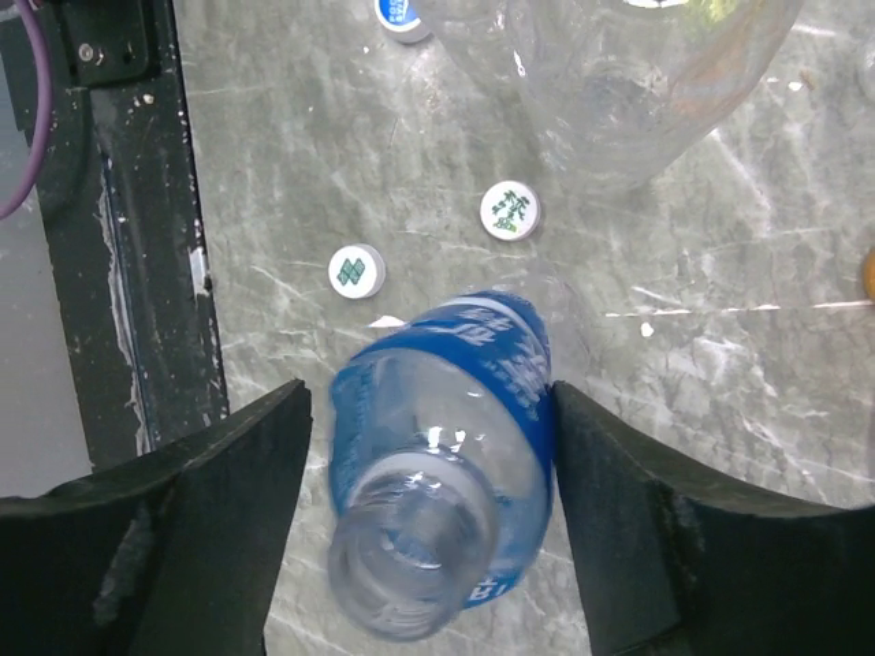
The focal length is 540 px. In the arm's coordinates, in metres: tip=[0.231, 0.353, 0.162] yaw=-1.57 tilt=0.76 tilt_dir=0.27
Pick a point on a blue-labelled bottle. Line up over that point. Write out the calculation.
Blue-labelled bottle: pixel (442, 470)
Going straight down, the gripper lands at: (428, 391)
Offset right in the image ≈ 0.016 m
Offset up in the image ≈ -0.003 m
Image right, in the arm's axes = (cos(yaw), sin(yaw)) = (cos(-1.57), sin(-1.57)) = (0.001, -1.000)
Image up, in the arm's axes = (-sin(yaw), cos(yaw)) = (1.000, 0.001)
Move = offset right × image right + offset up × image up = 0.016 × (0.001, -1.000) + (-0.003) × (1.000, 0.001) = (-0.003, -0.016) m
Goal = tip + move = (0.231, 0.353) + (-0.003, -0.016) = (0.228, 0.337) m
Distance to move = √((-0.003)² + (-0.016)²) = 0.016 m
Lined up already (within 0.02 m)? 0.016 < 0.02, so yes
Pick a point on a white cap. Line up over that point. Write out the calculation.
White cap: pixel (357, 267)
Going straight down, the gripper lands at: (428, 391)
Offset right in the image ≈ -0.080 m
Offset up in the image ≈ 0.028 m
Image right, in the arm's axes = (cos(yaw), sin(yaw)) = (cos(-1.57), sin(-1.57)) = (0.001, -1.000)
Image up, in the arm's axes = (-sin(yaw), cos(yaw)) = (1.000, 0.001)
Move = offset right × image right + offset up × image up = -0.080 × (0.001, -1.000) + 0.028 × (1.000, 0.001) = (0.028, 0.080) m
Goal = tip + move = (0.231, 0.353) + (0.028, 0.080) = (0.259, 0.433) m
Distance to move = √(0.028² + 0.080²) = 0.085 m
Lined up already (within 0.02 m)? 0.085 ≥ 0.02, so no
